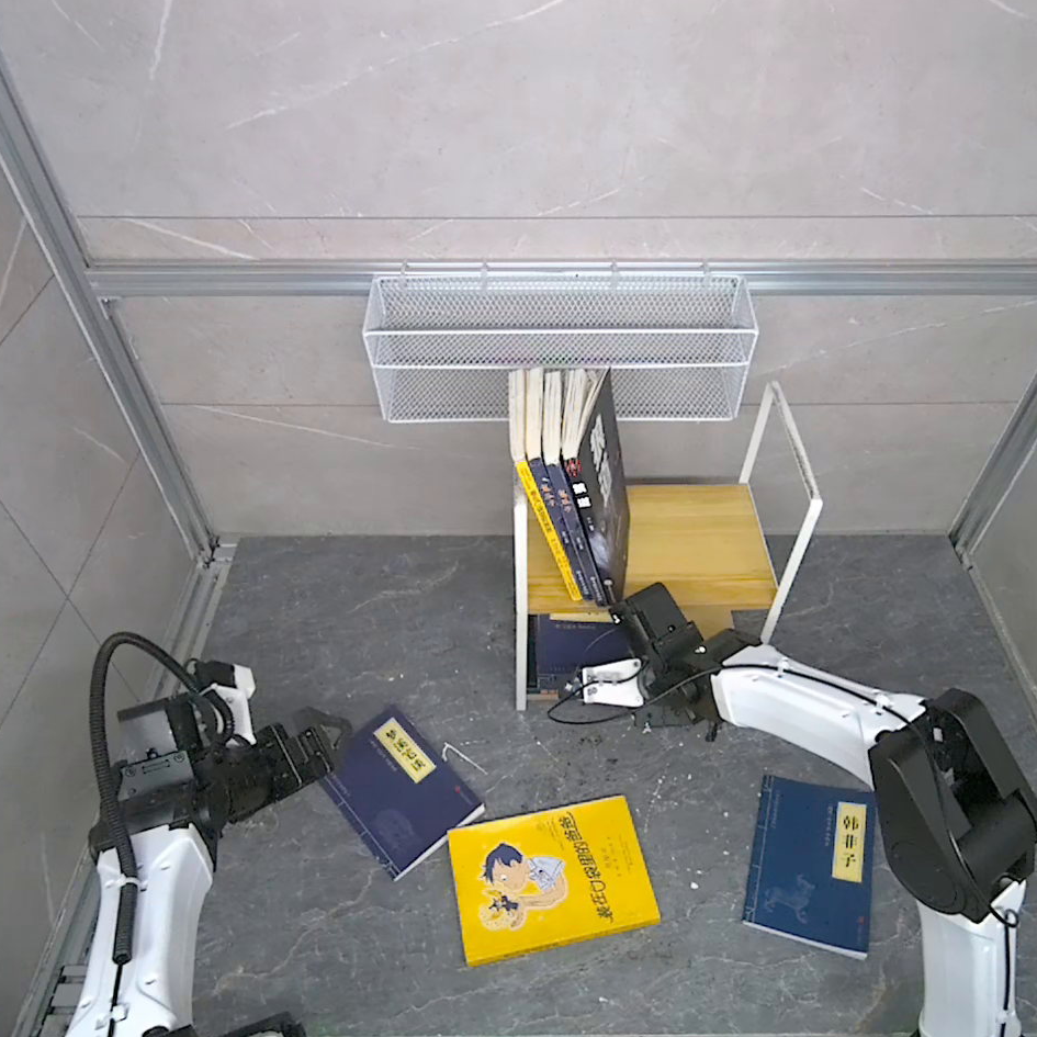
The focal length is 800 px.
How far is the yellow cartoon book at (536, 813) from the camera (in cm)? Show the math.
Physical span ≈ 20.7 cm
Edges: (448, 830), (624, 796)
Span in the image = √((624 - 448)² + (830 - 796)²) = 179 px
Depth = focal length × physical span / span in the image = 800 × 20.7 / 179 = 92.5 cm
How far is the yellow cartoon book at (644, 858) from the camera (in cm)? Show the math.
Physical span ≈ 14.2 cm
Edges: (624, 796), (663, 921)
Span in the image = √((663 - 624)² + (921 - 796)²) = 131 px
Depth = focal length × physical span / span in the image = 800 × 14.2 / 131 = 86.7 cm
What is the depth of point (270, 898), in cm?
88.5
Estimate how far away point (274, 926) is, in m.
0.864
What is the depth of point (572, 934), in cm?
84.6
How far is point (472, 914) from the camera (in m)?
0.855
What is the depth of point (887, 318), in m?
1.002
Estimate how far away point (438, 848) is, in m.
0.909
